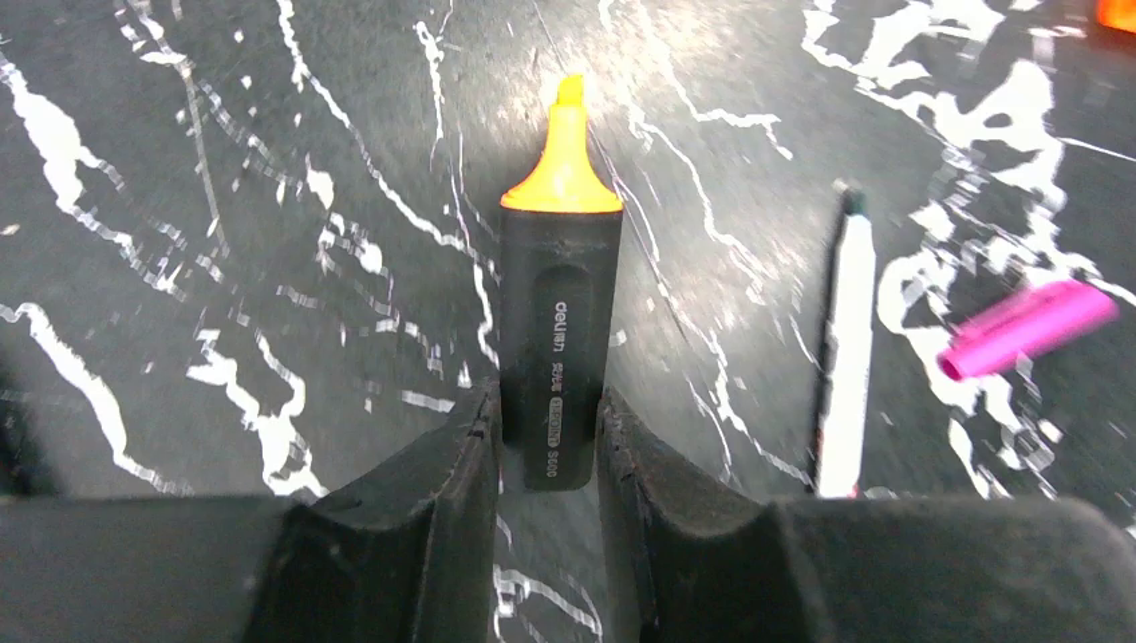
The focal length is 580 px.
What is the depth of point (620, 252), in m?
0.157
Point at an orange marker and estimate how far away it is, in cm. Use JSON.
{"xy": [561, 224], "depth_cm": 11.9}
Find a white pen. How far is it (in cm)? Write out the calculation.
Position in the image: (854, 273)
Edge pixels: (829, 342), (871, 346)
Apparent size = √((871 - 829)² + (346 - 342)²) = 42 px
Physical size ≈ 1.2 cm
Depth = focal length · physical size / apparent size = 580 · 1.2 / 42 = 16.6 cm
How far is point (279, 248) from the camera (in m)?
0.156
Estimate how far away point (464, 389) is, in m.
0.166
